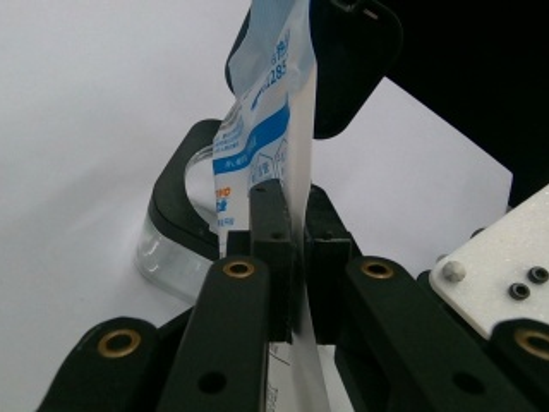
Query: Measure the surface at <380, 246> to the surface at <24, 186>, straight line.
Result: It's about 0.269 metres.
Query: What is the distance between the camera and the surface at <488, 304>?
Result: Somewhere near 0.102 metres.
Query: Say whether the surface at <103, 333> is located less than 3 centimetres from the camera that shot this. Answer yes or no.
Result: no
